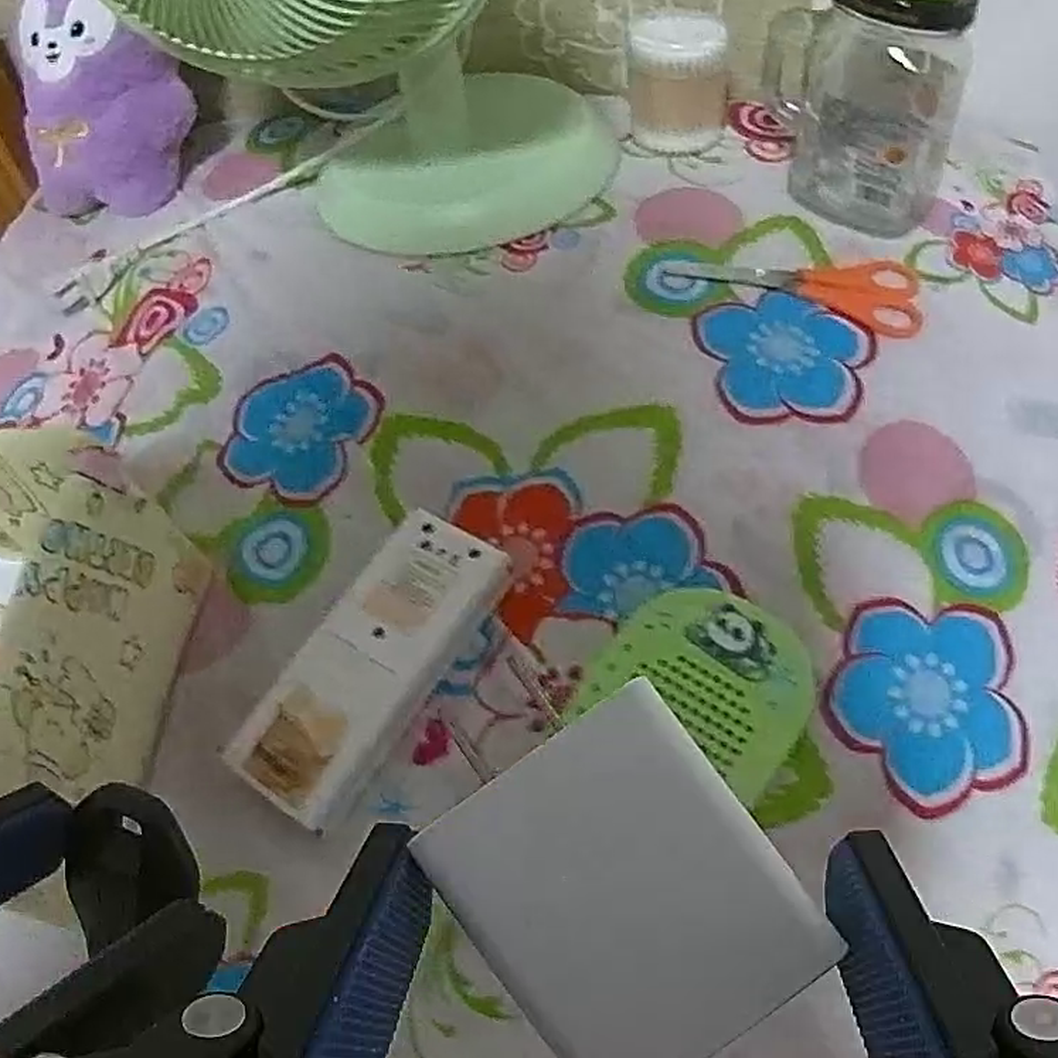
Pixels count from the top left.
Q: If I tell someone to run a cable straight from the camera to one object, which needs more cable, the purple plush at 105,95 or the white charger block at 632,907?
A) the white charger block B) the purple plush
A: B
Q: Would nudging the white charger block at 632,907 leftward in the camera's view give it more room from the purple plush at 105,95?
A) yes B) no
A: B
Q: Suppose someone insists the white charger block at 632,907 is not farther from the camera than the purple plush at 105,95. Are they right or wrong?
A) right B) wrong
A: A
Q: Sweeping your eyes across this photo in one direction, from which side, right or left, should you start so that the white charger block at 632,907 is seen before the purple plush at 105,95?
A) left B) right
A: B
